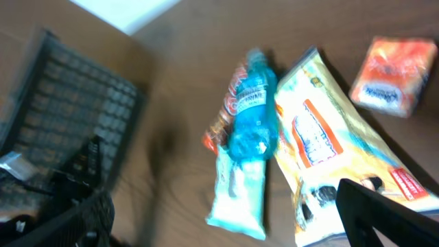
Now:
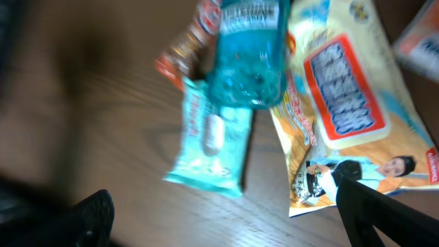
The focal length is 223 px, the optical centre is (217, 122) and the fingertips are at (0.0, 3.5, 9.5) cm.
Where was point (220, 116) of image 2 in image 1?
[242, 170]
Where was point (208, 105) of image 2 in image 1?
[232, 162]
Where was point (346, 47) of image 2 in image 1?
[311, 106]
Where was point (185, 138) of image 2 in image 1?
[218, 188]
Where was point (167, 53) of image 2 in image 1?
[207, 132]
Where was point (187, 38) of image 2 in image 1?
[218, 119]
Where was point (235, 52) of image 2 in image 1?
[242, 122]
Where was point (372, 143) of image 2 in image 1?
[339, 169]
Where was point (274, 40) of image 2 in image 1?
[264, 110]
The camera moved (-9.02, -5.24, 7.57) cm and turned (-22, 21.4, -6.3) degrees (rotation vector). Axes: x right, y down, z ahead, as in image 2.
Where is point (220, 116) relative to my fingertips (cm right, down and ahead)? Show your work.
Match in image 1: (242, 170)
Lens distortion: small
Corrected for the turn = (242, 170) rotated by (22, -21.4, 6.3) degrees = (156, 80)
Shift in x = 156 - 220 = -64 px
Pixels from centre = 156 - 217 = -61 px
Depth = (focal length × move right - pixels from centre × move ahead) / shift = (223 × (-9.02) - (-61) × 7.57) / (-64) = (-2011.46 - (-461.77)) / (-64) = -1549.69 / (-64) = 24.2 cm
Right of the camera = (x - centre x) × depth / focal length = (220 - 217) × 24.2 / 223 = 0.3 cm
Down from the camera = (y - centre y) × depth / focal length = (116 - 122) × 24.2 / 223 = -0.7 cm
From the fingertips = (right, down, depth) - fingertips = (0.3, -0.7, 24.2) - (0.0, 3.5, 9.5) = (0.3, -4.2, 14.7) cm
Would the fingertips close on that exact spot? no
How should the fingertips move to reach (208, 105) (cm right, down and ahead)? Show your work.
Match in image 1: (232, 162)
Lens distortion: small
Corrected for the turn = (232, 162) rotated by (22, -21.4, 6.3) degrees = (146, 71)
Shift in x = 146 - 208 = -62 px
Pixels from centre = 146 - 217 = -71 px
Depth = (focal length × move right - pixels from centre × move ahead) / shift = (223 × (-9.02) - (-71) × 7.57) / (-62) = (-2011.46 - (-537.47)) / (-62) = -1473.99 / (-62) = 23.8 cm
Right of the camera = (x - centre x) × depth / focal length = (208 - 217) × 23.8 / 223 = -1.0 cm
Down from the camera = (y - centre y) × depth / focal length = (105 - 122) × 23.8 / 223 = -1.8 cm
From the fingertips = (right, down, depth) - fingertips = (-1.0, -1.8, 23.8) - (0.0, 3.5, 9.5) = (-1.0, -5.3, 14.3) cm
Would the fingertips close on that exact spot? no
